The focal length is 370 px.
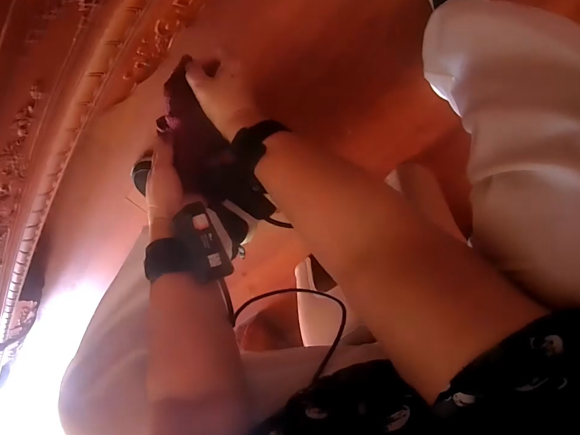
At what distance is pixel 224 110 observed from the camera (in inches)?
13.86

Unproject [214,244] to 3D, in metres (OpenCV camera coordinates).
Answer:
(-0.067, 0.024, 0.327)

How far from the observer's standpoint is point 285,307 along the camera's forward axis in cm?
84.5

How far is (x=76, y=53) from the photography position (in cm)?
27.4

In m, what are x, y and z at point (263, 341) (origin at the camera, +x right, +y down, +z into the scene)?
(-0.048, 0.259, 0.747)

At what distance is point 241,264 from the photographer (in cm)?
73.0

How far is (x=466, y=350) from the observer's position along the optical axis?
15.5cm

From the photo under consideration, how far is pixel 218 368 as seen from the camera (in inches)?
11.94

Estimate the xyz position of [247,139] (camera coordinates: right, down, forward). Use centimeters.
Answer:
(-3.8, -7.1, 33.3)

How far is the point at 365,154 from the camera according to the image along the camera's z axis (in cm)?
55.8

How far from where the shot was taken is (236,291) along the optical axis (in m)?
0.745

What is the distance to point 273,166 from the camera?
32.1 cm
